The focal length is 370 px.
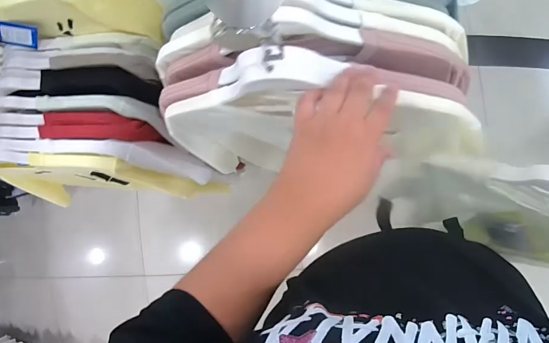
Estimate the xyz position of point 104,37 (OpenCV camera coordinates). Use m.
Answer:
(-0.326, -0.262, 0.619)

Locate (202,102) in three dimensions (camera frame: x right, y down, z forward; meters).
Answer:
(-0.100, -0.096, 0.497)

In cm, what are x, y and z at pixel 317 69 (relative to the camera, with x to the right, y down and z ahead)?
(4.4, -11.2, 39.2)

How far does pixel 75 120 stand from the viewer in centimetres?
58.7

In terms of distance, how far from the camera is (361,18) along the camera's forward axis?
43.0 centimetres

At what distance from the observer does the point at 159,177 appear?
0.704m

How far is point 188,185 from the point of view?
77.4 centimetres

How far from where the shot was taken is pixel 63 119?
588mm

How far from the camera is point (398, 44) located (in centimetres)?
43.9

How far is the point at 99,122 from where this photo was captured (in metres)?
0.589

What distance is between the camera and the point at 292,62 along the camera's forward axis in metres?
0.384

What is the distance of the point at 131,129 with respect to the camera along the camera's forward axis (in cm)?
61.0
